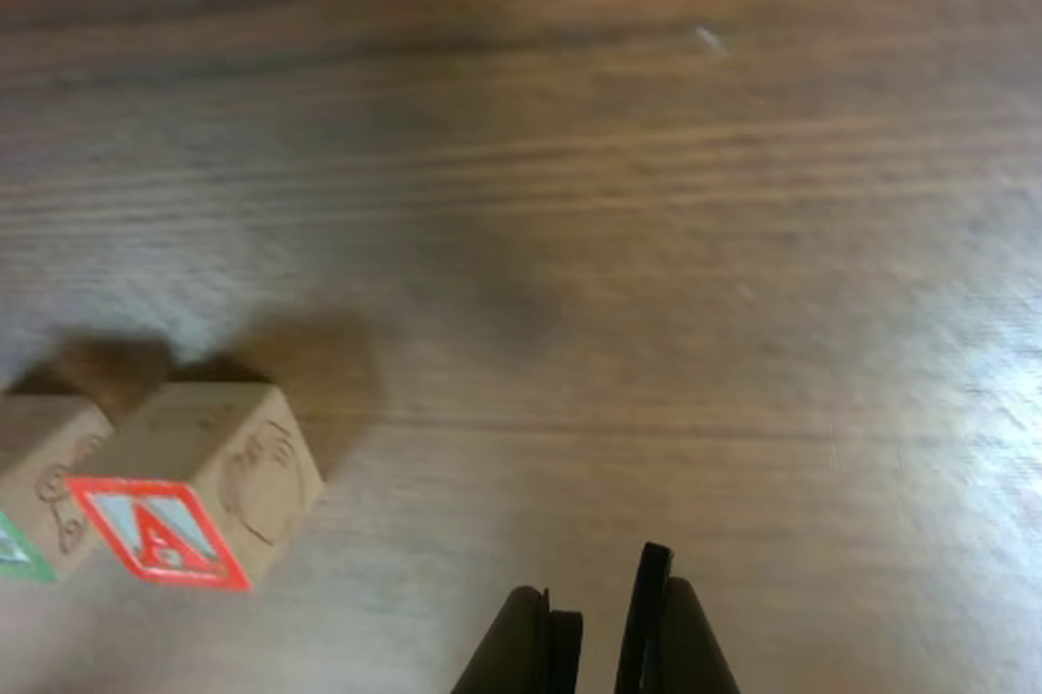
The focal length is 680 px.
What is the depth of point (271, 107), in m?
0.11
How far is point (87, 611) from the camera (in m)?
0.23
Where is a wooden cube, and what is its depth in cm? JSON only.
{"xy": [196, 491], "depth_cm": 12.0}
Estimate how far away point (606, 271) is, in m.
0.11
